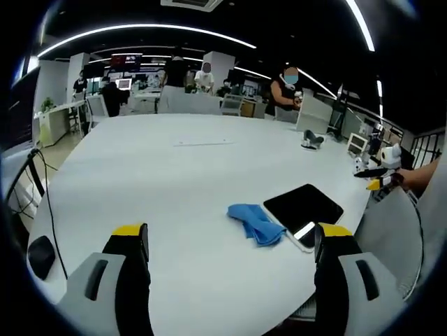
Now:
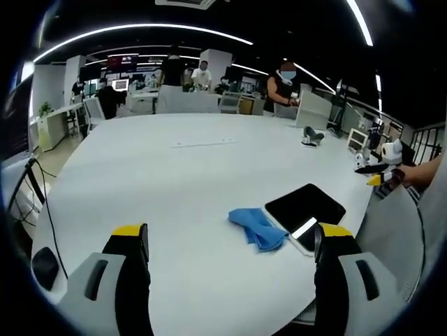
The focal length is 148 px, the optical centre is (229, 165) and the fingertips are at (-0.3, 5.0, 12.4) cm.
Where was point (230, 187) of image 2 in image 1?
[230, 185]
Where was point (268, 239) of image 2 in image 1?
[266, 234]
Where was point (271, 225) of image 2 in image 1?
[269, 221]
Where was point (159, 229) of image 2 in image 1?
[159, 224]
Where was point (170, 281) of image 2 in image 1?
[169, 276]
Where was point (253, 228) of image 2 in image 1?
[251, 223]
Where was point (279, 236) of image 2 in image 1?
[276, 231]
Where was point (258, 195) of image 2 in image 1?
[256, 193]
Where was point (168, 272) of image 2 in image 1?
[167, 267]
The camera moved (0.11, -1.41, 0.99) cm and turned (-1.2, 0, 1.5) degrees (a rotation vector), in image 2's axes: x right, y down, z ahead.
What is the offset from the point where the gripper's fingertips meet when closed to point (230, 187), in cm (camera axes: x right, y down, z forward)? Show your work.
Same point in image 1: (230, 185)
Lens distortion: small
With the camera's turn undone = (230, 185) rotated by (1.2, 0, -1.5) degrees = (230, 182)
Shift in y = 182 - 187 = -5 px, too small to triangulate
Estimated depth ~ 38.3 cm
Right of the camera ~ 0.3 cm
Down from the camera ~ 6.0 cm
Offset = (right, down, depth) - fingertips = (0.3, 6.0, 38.3) - (-0.3, 5.0, 12.4) = (0.6, 1.0, 25.9) cm
Between the fingers? no
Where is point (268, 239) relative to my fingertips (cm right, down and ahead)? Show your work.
Same point in image 1: (266, 234)
Lens distortion: too large to triangulate
Estimated depth ~ 23.4 cm
Right of the camera ~ 6.9 cm
Down from the camera ~ 13.3 cm
Offset = (right, down, depth) - fingertips = (6.9, 13.3, 23.4) - (-0.3, 5.0, 12.4) = (7.2, 8.3, 11.0) cm
Between the fingers? no
